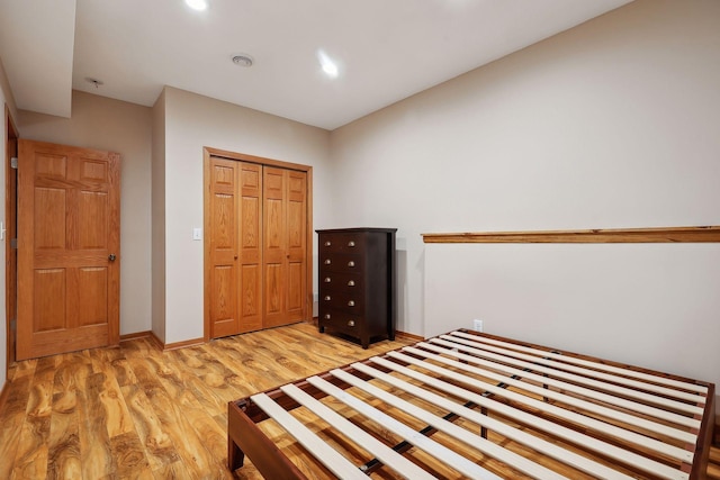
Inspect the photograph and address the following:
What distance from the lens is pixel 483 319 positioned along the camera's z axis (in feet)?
8.34

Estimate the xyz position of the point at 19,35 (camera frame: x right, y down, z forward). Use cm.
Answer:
(-185, -111, 189)

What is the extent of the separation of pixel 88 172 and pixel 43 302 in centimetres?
115

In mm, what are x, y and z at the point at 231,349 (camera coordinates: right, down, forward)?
(-1130, 958, 3055)

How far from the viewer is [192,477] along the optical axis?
4.55ft

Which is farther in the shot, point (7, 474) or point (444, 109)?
point (444, 109)

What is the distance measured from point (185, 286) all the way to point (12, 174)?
1.56 meters

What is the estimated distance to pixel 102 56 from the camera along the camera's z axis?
8.30ft

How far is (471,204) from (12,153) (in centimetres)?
371

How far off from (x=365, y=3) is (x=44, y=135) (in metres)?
2.91

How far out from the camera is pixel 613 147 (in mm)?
2078

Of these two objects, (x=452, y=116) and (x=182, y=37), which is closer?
(x=182, y=37)

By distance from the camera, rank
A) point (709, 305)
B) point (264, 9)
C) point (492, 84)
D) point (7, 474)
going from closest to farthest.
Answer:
point (7, 474) → point (709, 305) → point (264, 9) → point (492, 84)

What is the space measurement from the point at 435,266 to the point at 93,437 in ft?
7.68

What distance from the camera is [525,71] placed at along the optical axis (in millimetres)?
2479

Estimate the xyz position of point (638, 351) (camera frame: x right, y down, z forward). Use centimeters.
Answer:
(147, 59, 184)

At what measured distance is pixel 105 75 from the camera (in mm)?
2814

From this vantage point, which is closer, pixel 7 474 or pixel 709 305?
pixel 7 474

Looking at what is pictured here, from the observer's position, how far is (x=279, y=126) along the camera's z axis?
149 inches

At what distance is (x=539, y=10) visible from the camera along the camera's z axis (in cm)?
208

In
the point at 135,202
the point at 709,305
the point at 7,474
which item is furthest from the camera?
the point at 135,202

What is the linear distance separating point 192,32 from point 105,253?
2.09m

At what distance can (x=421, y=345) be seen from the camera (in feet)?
7.23
